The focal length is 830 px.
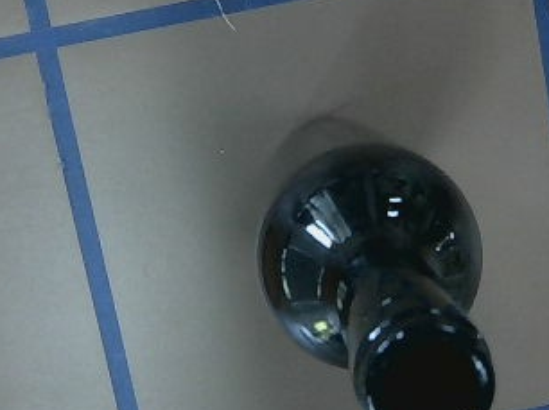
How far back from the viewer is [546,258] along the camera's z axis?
418 millimetres

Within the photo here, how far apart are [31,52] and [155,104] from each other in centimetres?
6.3

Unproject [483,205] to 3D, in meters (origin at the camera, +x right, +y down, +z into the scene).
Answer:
(0.105, 0.000, 0.413)

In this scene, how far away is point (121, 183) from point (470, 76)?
179mm

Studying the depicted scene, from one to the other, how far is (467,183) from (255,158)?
0.348 feet

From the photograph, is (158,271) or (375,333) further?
(158,271)

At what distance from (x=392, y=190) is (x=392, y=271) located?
0.04 m

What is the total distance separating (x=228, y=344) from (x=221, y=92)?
0.13m

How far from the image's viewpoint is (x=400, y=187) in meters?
0.25

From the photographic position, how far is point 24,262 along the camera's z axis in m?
0.42

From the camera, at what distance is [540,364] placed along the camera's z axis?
0.43 meters

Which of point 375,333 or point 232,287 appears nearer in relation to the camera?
point 375,333

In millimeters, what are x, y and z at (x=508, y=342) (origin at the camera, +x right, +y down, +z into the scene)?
(120, 71, 426)

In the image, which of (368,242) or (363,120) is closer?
(368,242)

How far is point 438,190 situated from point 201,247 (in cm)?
18.6

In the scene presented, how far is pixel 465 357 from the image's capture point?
0.544 ft

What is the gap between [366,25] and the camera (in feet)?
1.30

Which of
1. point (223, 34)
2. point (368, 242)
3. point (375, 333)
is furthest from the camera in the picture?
point (223, 34)

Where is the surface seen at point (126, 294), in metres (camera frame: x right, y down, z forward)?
(-0.073, 0.044, 0.420)

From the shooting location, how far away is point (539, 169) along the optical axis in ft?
1.34

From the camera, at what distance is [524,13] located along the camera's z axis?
1.296 ft

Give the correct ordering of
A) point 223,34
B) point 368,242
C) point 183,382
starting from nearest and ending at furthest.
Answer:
point 368,242 → point 223,34 → point 183,382

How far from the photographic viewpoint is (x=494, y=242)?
1.366 ft
